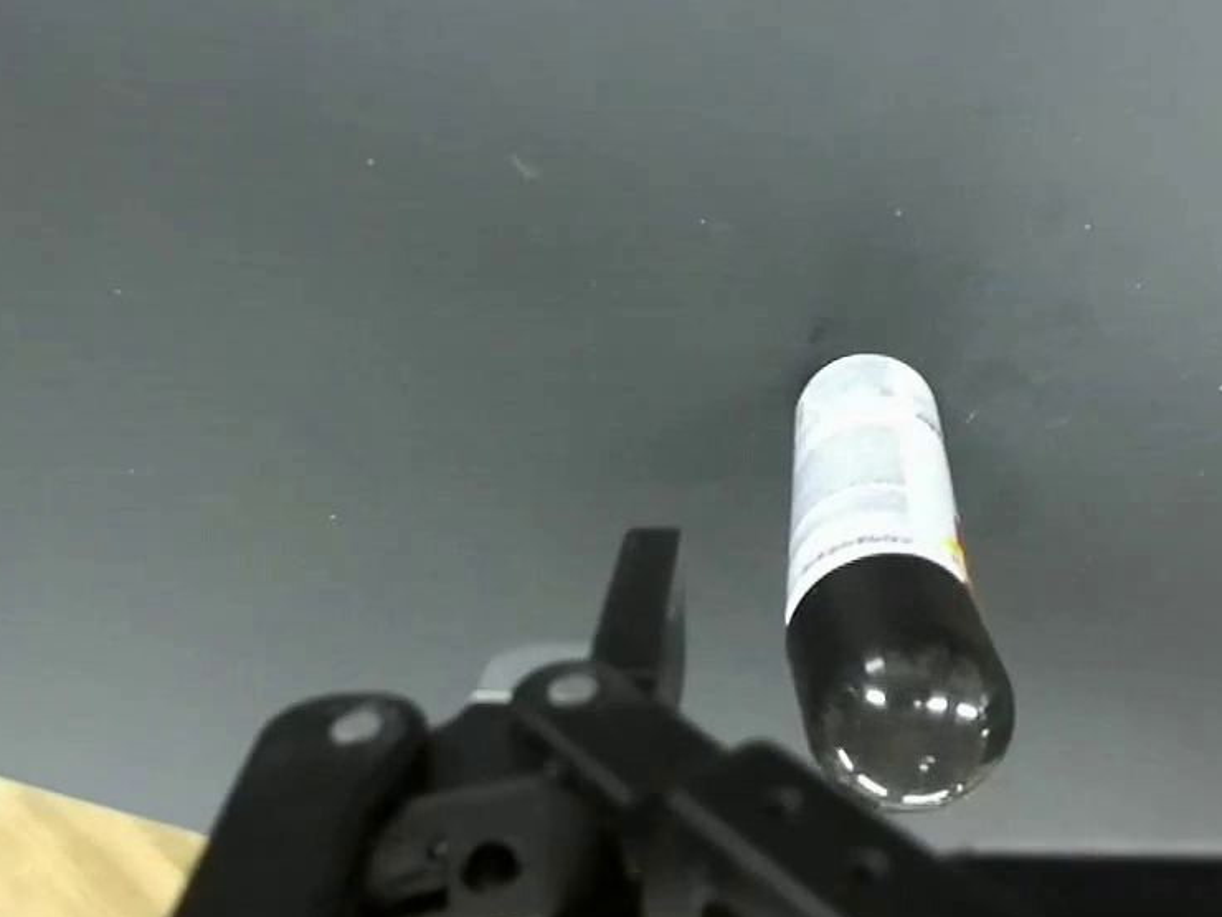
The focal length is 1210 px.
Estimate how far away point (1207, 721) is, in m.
0.52
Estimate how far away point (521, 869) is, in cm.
11.5
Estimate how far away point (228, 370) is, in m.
0.46
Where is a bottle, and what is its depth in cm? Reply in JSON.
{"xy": [902, 678], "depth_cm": 29.2}
